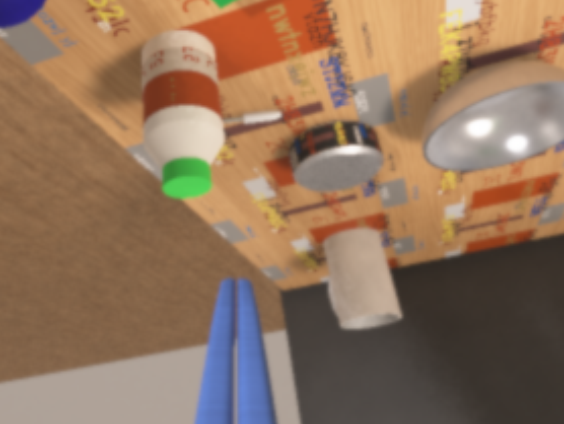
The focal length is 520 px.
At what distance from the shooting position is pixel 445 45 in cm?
39.8

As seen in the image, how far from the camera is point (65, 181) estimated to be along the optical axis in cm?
192.4

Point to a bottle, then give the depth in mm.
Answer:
(181,110), 308 mm

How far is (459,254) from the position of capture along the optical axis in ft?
3.12

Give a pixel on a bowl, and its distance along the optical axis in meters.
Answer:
[506,116], 0.494 meters

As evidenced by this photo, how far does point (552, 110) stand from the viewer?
471 mm

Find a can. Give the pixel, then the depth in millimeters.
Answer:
(335, 155), 460 millimeters

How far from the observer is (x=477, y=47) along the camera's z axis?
40.7 centimetres

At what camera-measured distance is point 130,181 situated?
2.00m

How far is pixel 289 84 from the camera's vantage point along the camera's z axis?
411 millimetres
